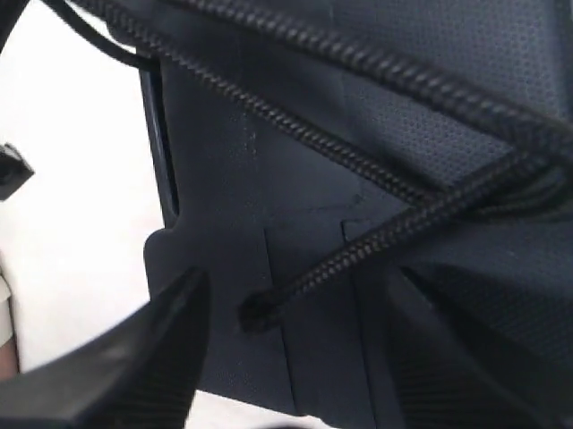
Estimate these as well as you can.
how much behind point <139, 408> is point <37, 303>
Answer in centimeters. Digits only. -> 43.7
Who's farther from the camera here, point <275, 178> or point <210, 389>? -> point <210, 389>
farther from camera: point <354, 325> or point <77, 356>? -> point <354, 325>
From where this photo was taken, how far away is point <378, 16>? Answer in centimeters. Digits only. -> 13.7
